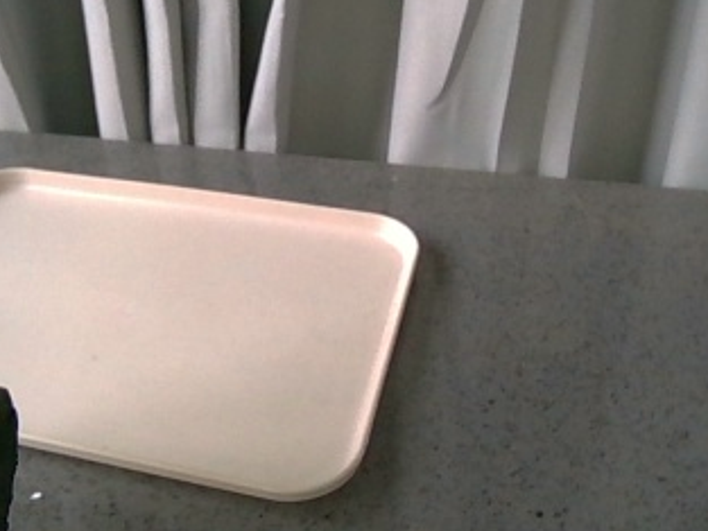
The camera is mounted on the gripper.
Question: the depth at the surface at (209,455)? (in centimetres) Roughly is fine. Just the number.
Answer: 41

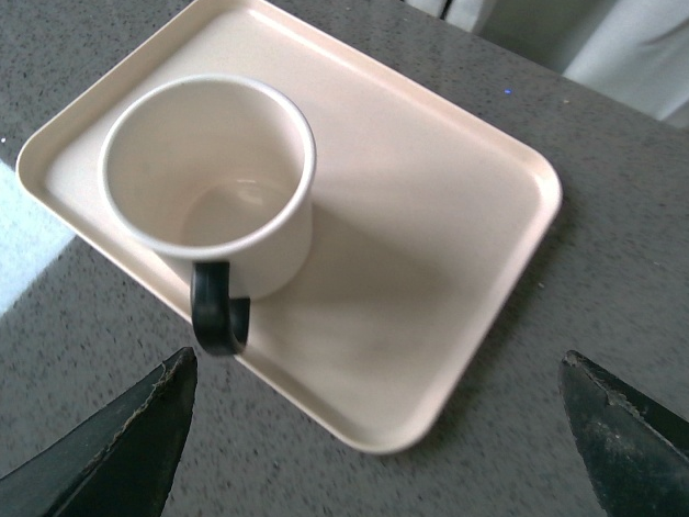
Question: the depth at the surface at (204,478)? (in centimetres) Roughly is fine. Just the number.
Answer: 22

